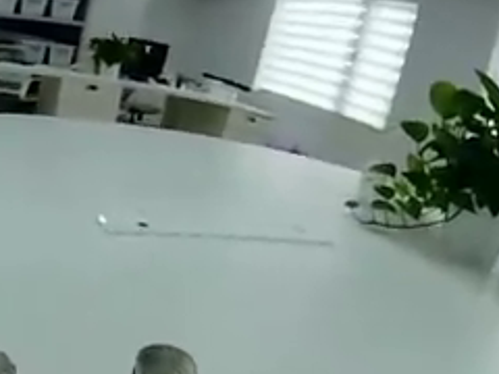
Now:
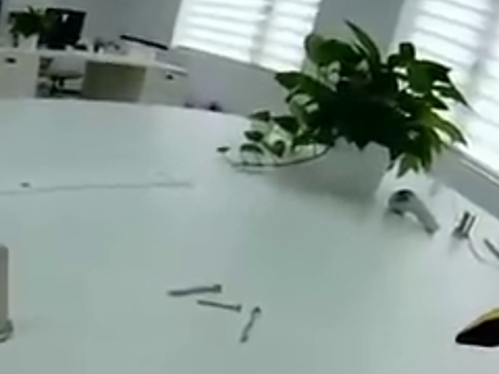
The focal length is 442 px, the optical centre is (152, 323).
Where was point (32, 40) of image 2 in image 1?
[114, 69]
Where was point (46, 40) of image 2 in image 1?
[128, 70]
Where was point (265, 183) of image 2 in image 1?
[398, 248]
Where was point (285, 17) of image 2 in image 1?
[371, 65]
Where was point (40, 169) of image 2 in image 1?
[155, 206]
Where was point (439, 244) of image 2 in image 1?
out of view
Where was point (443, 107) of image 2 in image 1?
out of view
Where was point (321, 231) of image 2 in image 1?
[469, 314]
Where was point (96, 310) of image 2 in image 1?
out of view
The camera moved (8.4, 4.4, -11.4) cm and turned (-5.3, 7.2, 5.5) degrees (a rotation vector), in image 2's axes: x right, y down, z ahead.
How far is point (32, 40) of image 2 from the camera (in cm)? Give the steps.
In image 1: (114, 69)
Lens distortion: too large to triangulate
Estimated depth ≈ 276.0 cm
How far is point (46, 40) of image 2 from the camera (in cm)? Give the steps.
In image 1: (128, 70)
Lens distortion: too large to triangulate
Estimated depth ≈ 292.4 cm
